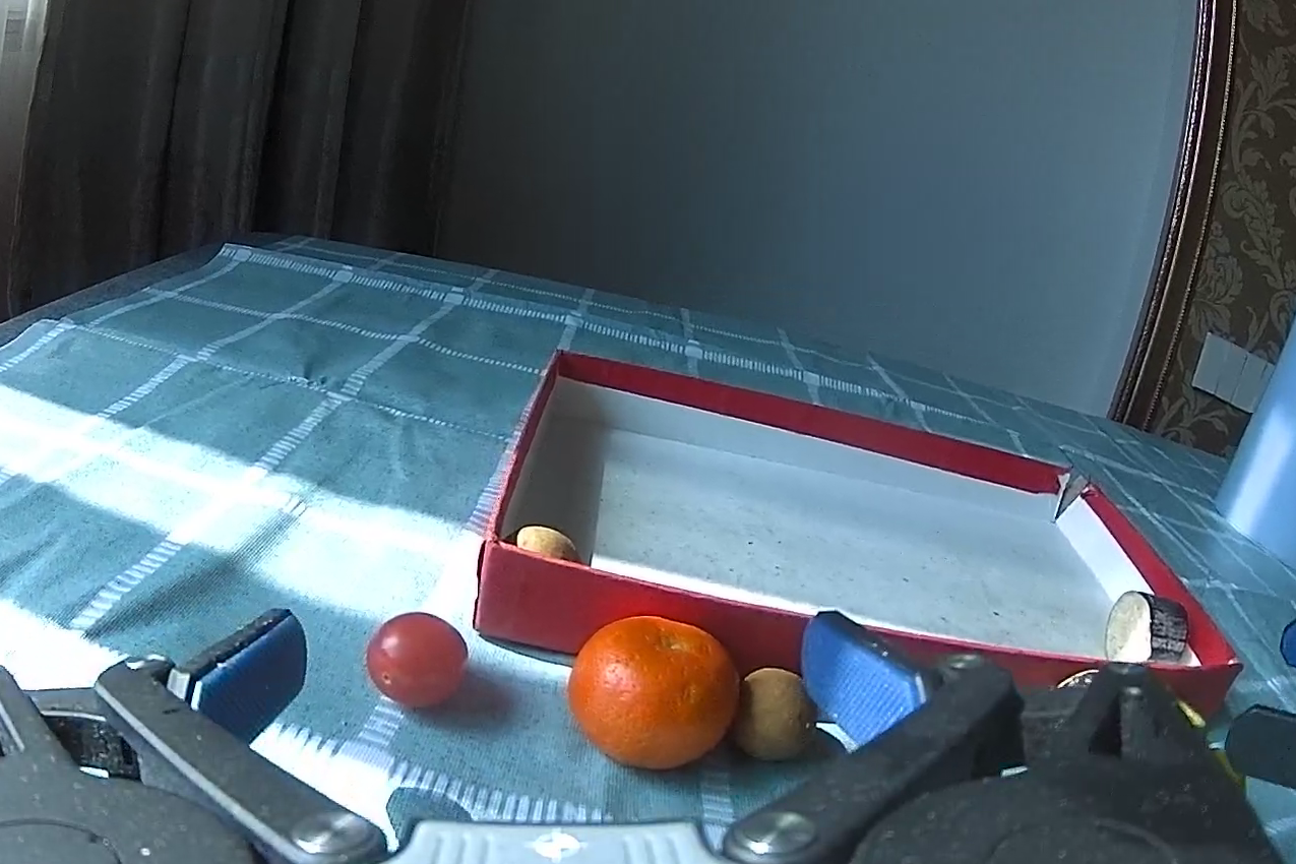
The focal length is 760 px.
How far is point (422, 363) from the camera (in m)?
0.418
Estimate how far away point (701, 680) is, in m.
0.179
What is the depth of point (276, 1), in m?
0.774
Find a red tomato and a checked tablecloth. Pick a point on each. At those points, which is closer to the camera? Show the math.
Red tomato: at (416, 659), depth ≈ 18.4 cm
Checked tablecloth: at (170, 418), depth ≈ 30.4 cm
Compare the depths: 18.4 < 30.4
Answer: red tomato
